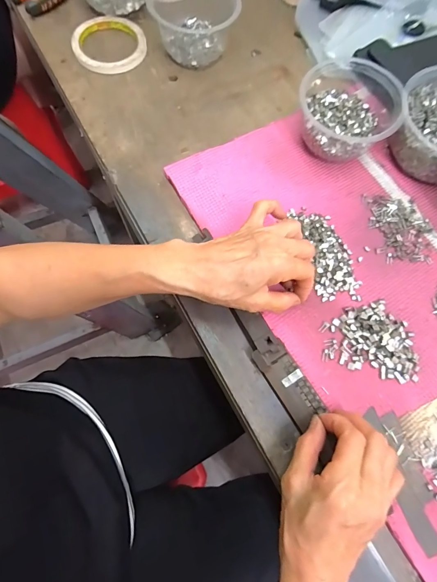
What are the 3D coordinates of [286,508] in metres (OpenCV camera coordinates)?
(0.053, 0.167, 0.252)

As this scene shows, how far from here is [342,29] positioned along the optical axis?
47.3 centimetres

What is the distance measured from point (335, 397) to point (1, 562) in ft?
0.928

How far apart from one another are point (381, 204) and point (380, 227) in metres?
0.030

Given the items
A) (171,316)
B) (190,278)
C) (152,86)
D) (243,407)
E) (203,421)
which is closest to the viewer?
(190,278)

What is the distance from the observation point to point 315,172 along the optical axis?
1.311 ft

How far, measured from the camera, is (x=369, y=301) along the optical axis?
35.1cm

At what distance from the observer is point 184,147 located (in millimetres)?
412

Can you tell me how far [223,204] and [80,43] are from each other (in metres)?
0.316

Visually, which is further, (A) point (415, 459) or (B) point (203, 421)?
(B) point (203, 421)

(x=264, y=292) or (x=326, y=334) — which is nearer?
(x=264, y=292)

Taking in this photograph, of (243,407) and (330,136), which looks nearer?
(243,407)

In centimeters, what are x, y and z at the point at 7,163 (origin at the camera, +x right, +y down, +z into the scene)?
(-43.8, -26.5, 67.8)

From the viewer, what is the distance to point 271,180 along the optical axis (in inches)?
15.33

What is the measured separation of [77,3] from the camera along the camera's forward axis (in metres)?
0.473

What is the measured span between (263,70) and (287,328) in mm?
369

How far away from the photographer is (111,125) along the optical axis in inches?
16.33

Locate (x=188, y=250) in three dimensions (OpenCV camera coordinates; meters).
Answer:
(-0.026, -0.036, 0.289)

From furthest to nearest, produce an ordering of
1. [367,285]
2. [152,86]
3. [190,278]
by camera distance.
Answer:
[152,86] > [367,285] > [190,278]

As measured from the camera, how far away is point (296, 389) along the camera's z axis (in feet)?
1.025

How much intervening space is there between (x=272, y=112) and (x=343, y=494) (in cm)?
43.5

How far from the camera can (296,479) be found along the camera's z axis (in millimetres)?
258

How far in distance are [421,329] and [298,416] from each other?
16.4cm
